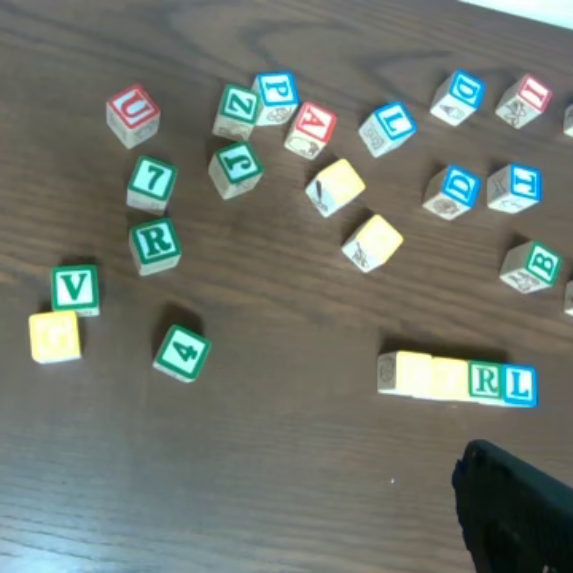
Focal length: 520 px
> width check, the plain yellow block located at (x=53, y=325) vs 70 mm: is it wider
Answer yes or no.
No.
